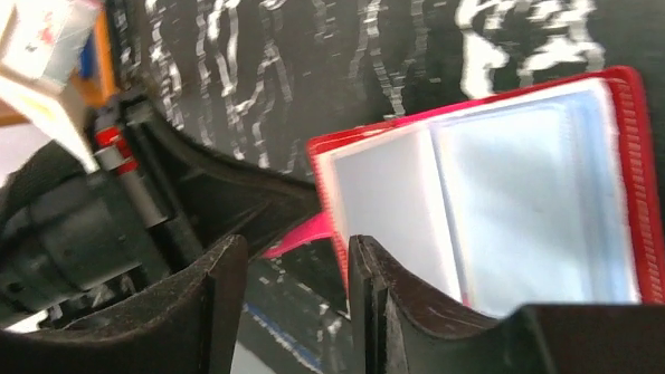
The distance between the camera and the sleeves at x=521, y=207 comes out to 0.194m.
To bring the tool in line with the sleeves at x=521, y=207, nudge it right.
